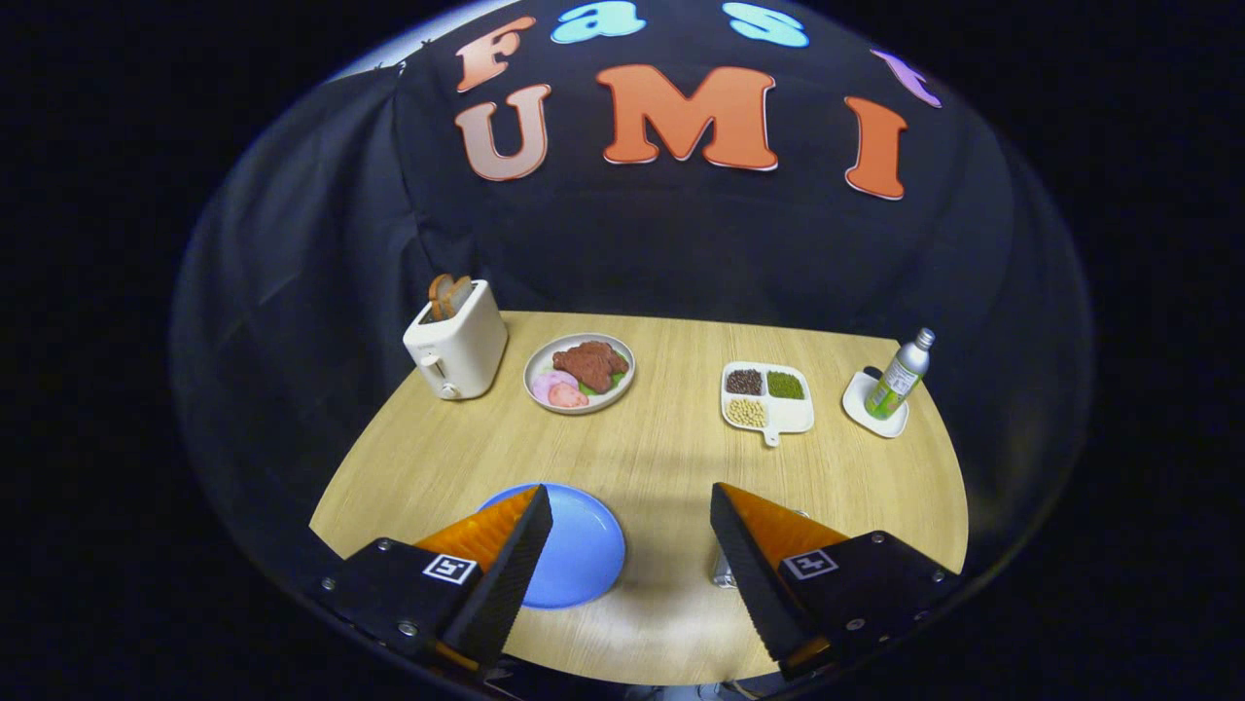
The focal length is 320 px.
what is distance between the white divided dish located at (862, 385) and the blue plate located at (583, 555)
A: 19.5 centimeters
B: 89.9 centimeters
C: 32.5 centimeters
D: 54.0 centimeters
D

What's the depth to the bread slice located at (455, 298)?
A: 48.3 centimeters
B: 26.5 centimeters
A

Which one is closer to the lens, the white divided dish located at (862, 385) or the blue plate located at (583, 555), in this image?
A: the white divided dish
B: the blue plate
B

